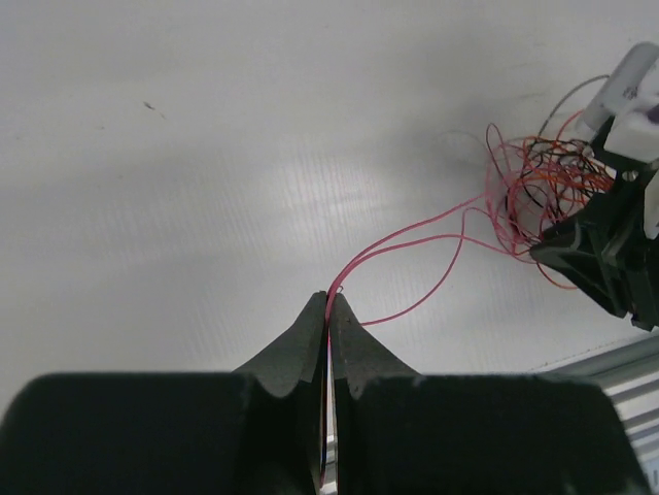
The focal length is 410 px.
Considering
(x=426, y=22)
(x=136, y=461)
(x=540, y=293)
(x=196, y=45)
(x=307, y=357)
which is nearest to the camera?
(x=136, y=461)

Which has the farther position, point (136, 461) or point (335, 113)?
point (335, 113)

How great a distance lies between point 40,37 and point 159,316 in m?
0.20

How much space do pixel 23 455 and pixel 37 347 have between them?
0.31m

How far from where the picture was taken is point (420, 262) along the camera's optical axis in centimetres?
31.5

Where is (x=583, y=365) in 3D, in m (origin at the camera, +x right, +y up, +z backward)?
(0.246, -0.095, -0.357)

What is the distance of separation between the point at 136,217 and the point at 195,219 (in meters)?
0.04

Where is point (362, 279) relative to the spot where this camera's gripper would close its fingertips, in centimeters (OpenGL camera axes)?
(3.7, 0.3, -16.0)

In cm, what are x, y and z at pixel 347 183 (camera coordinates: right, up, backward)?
(2.2, 5.9, -29.7)

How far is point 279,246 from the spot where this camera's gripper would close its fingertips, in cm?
15.1

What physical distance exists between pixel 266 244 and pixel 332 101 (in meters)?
0.12

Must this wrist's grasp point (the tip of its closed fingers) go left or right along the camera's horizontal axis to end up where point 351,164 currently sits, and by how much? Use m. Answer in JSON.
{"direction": "right", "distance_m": 0.027}

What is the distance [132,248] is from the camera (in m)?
0.28

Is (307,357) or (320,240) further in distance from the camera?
(320,240)

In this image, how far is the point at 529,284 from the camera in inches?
13.14

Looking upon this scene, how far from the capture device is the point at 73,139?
0.26 m

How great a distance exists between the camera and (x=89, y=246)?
10.82 inches

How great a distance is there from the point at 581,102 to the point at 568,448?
1.249 feet

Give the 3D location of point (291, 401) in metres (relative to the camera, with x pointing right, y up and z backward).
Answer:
(-0.002, -0.014, -0.039)

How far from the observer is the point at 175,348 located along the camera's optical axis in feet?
0.97

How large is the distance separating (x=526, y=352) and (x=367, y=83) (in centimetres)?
26.3

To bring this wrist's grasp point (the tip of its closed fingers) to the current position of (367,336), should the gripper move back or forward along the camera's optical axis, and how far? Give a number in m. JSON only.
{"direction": "back", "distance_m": 0.053}

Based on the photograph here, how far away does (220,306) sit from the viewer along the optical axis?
29.5 cm

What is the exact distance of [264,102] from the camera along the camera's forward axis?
0.28m

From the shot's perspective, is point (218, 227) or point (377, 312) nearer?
point (218, 227)

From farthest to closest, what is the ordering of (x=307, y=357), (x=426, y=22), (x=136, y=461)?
(x=426, y=22) → (x=307, y=357) → (x=136, y=461)

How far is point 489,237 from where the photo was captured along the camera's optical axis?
1.055ft
